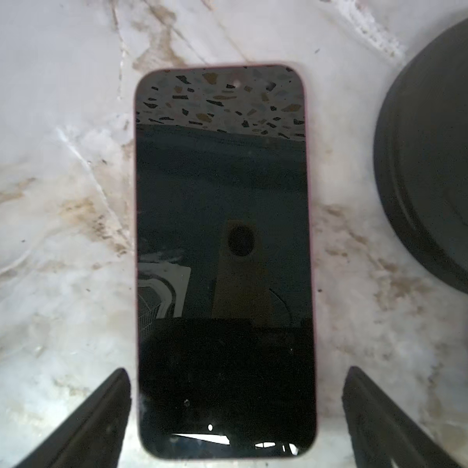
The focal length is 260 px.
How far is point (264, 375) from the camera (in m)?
0.106
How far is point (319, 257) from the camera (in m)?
0.113
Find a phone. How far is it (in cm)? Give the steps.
Position in the image: (231, 130)
Endpoints: (137, 264), (310, 260)
Size in pixels = √((310 − 137)² + (264 − 260)²) = 173 px
Actual size ≈ 7.1 cm
Depth = focal length × actual size ÷ size in pixels = 260 × 7.1 ÷ 173 = 10.7 cm
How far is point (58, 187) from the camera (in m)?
0.117
